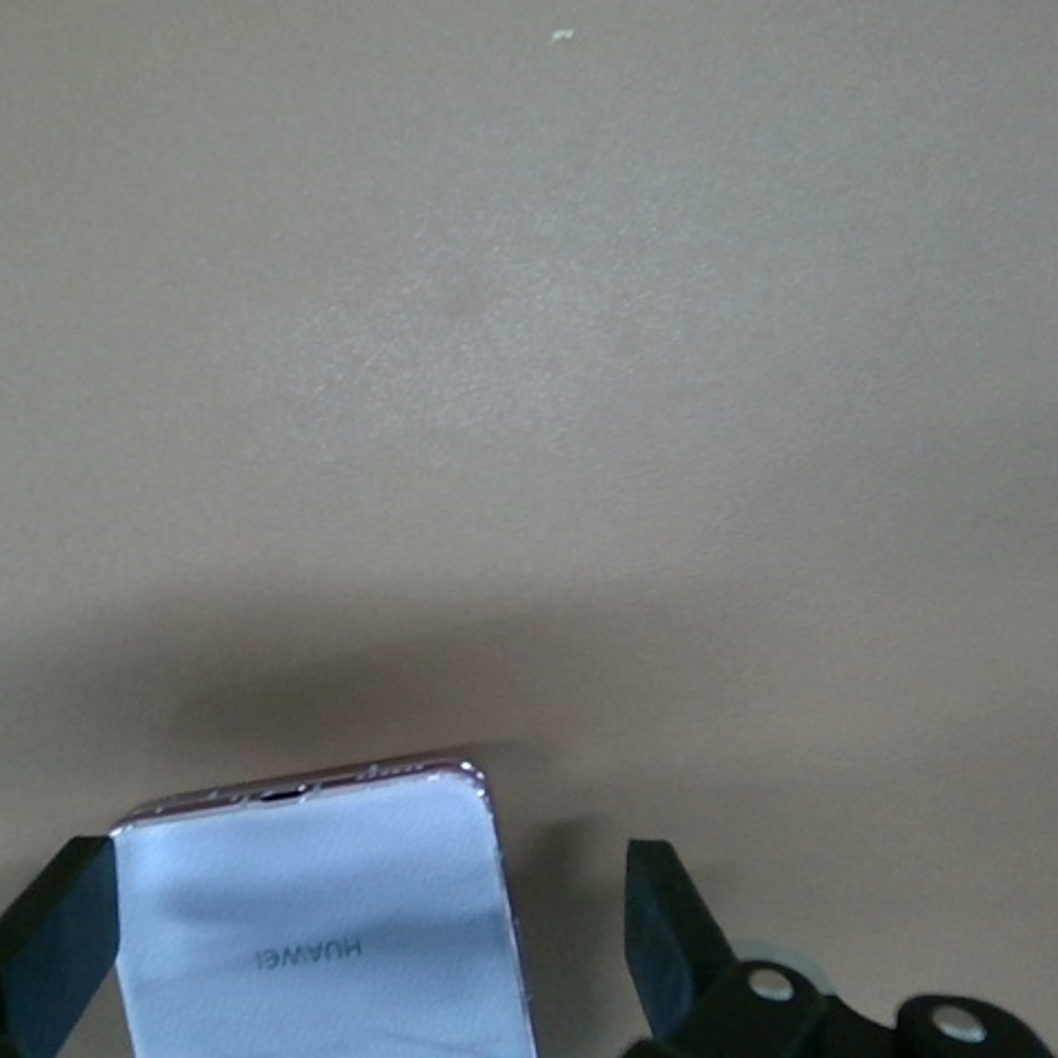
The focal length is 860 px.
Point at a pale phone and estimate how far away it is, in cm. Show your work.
Position in the image: (318, 914)
Endpoints: (121, 919), (510, 906)
Size in the image = sqrt((510 - 121)^2 + (919 - 906)^2) = 389 px
Actual size ≈ 6.9 cm
Depth = focal length * actual size / size in the image = 860 * 6.9 / 389 = 15.3 cm
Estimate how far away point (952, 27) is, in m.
0.16
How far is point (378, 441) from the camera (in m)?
0.17
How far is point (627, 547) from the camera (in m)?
0.17
